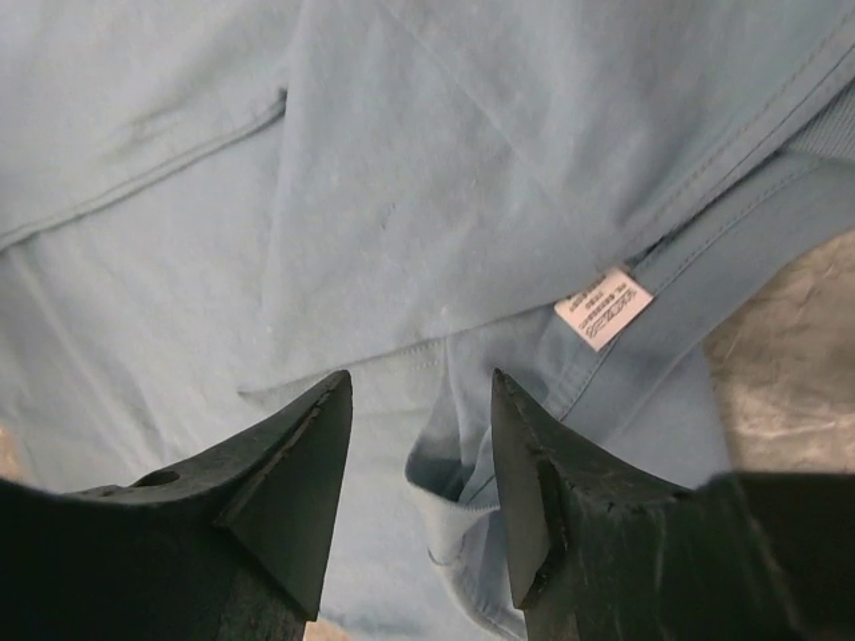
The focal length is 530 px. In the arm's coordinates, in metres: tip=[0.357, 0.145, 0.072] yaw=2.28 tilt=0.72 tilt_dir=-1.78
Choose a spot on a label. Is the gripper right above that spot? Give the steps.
Label: at (601, 310)
Spot straight below the gripper: (479, 337)
Offset right in the picture ≈ 0.040 m
Offset up in the picture ≈ 0.014 m
Picture right, in the arm's axes = (cos(yaw), sin(yaw)) = (cos(2.28), sin(2.28)) = (-0.651, 0.759)
Picture up, in the arm's axes = (-sin(yaw), cos(yaw)) = (-0.759, -0.651)
Move = offset right × picture right + offset up × picture up = 0.040 × (-0.651, 0.759) + 0.014 × (-0.759, -0.651) = (-0.037, 0.021) m
New position = tip + move = (0.357, 0.145) + (-0.037, 0.021) = (0.320, 0.166) m
Length of the move = √((-0.037)² + 0.021²) = 0.043 m
Lined up (within 0.02 m)? 0.043 ≥ 0.02, so no
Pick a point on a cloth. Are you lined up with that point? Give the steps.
Cloth: at (218, 243)
Spot straight below the gripper: (479, 337)
Offset right in the picture ≈ -0.143 m
Offset up in the picture ≈ 0.020 m
Picture right, in the arm's axes = (cos(yaw), sin(yaw)) = (cos(2.28), sin(2.28)) = (-0.651, 0.759)
Picture up, in the arm's axes = (-sin(yaw), cos(yaw)) = (-0.759, -0.651)
Move = offset right × picture right + offset up × picture up = -0.143 × (-0.651, 0.759) + 0.020 × (-0.759, -0.651) = (0.078, -0.122) m
New position = tip + move = (0.357, 0.145) + (0.078, -0.122) = (0.435, 0.023) m
Length of the move = √(0.078² + (-0.122)²) = 0.145 m
Lined up (within 0.02 m)? 0.145 ≥ 0.02, so no
